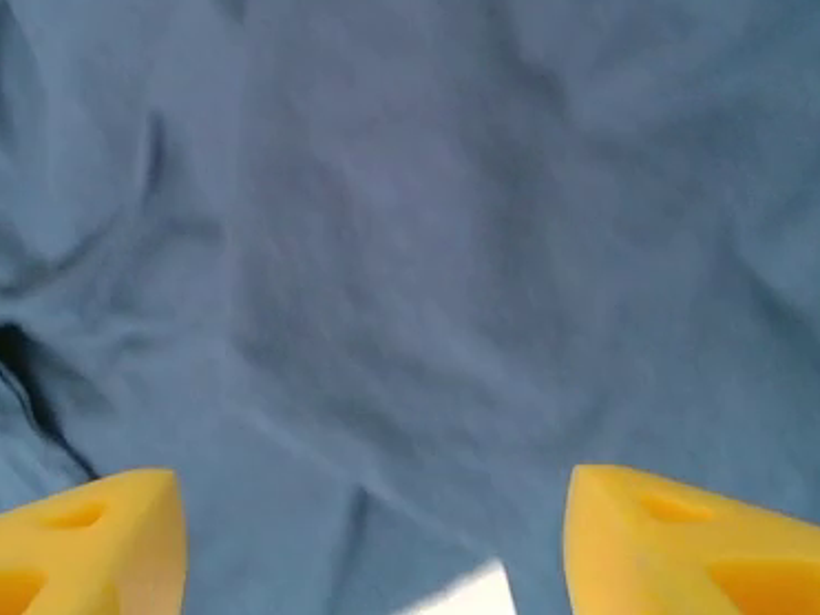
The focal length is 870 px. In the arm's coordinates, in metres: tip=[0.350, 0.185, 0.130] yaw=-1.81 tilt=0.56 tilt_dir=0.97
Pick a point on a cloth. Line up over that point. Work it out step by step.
Cloth: pixel (496, 69)
Spot straight below the gripper: (631, 223)
Gap right in the image ≈ -0.029 m
Gap up in the image ≈ 0.033 m
Image right, in the arm's axes = (cos(yaw), sin(yaw)) = (cos(-1.81), sin(-1.81)) = (-0.237, -0.972)
Image up, in the arm's axes = (-sin(yaw), cos(yaw)) = (0.972, -0.237)
Move = gap right × image right + gap up × image up = -0.029 × (-0.237, -0.972) + 0.033 × (0.972, -0.237) = (0.039, 0.020) m
Target = tip + move = (0.350, 0.185) + (0.039, 0.020) = (0.389, 0.205) m
Distance to move = √(0.039² + 0.020²) = 0.044 m
Lined up before moving (within 0.02 m)? 0.044 ≥ 0.02, so no
